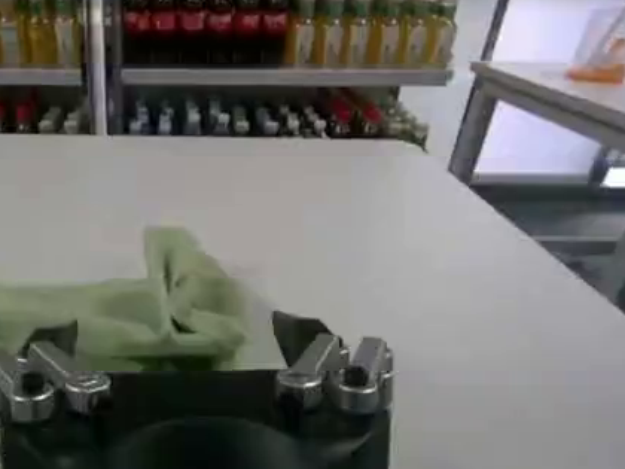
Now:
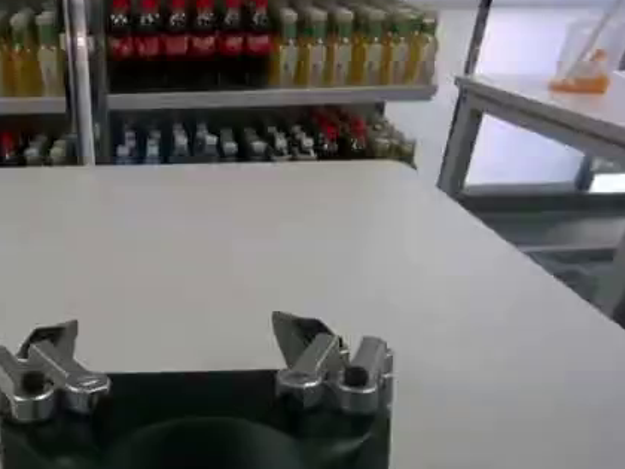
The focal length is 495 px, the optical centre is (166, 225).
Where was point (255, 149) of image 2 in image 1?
[266, 129]
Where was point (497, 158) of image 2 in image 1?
[511, 147]
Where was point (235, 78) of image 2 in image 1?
[250, 56]
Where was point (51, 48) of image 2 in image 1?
[67, 20]
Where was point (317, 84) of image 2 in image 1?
[332, 65]
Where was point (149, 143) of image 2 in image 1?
[162, 119]
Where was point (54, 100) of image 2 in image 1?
[69, 72]
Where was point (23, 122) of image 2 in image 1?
[37, 94]
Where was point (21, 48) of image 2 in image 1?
[38, 19]
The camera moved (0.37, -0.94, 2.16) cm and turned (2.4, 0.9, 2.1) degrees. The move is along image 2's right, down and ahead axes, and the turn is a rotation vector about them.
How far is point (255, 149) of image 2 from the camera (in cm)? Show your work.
Same point in image 1: (266, 129)
Lens distortion: small
Without the rotation = (266, 129) rotated by (-2.4, -0.9, -2.1) degrees = (254, 147)
Shift in y = 147 - 149 = -2 px, too small to triangulate
Depth by eye ≈ 137.5 cm
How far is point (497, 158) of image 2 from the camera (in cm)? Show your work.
Same point in image 1: (511, 147)
Lens distortion: small
Without the rotation = (511, 147) rotated by (-2.4, -0.9, -2.1) degrees = (495, 157)
Shift in x = 495 - 497 = -2 px, too small to triangulate
Depth by eye ≈ 211.5 cm
